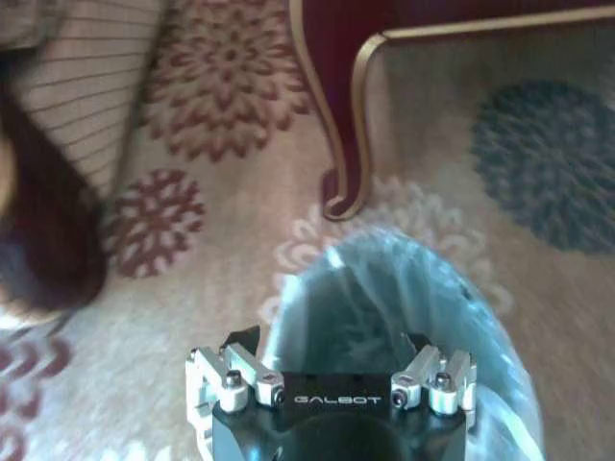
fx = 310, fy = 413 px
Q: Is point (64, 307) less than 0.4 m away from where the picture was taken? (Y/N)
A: N.
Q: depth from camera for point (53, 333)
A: 0.619 m.
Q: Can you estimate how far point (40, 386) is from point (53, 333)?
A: 0.077 m.
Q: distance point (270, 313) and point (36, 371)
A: 0.455 m.
